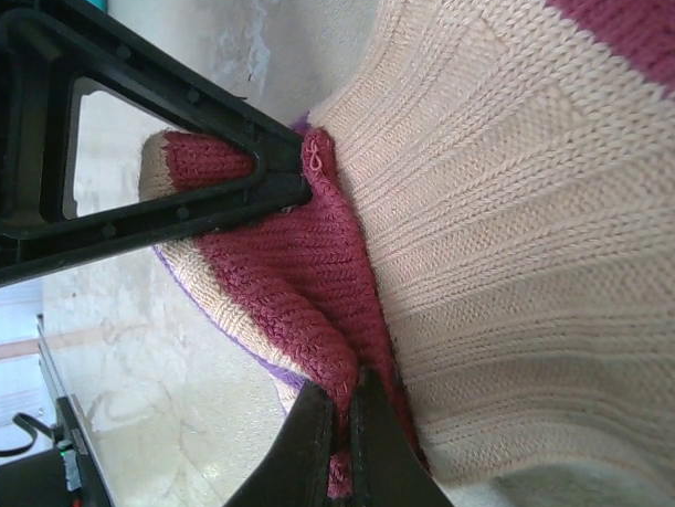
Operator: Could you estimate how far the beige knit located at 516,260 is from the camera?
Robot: 7.2 cm
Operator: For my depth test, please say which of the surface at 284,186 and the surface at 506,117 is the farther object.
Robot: The surface at 284,186
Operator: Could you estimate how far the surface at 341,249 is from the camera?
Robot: 9.5 cm
